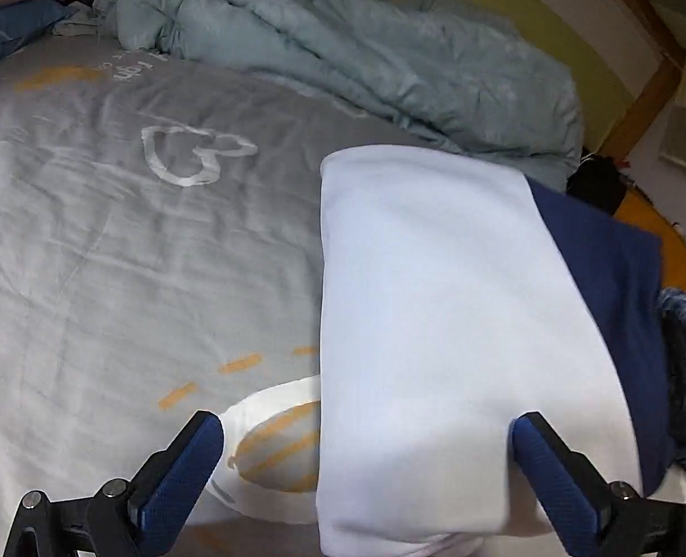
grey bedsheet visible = true
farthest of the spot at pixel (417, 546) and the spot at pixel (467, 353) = spot at pixel (467, 353)
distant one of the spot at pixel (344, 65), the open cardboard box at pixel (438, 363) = not in this picture
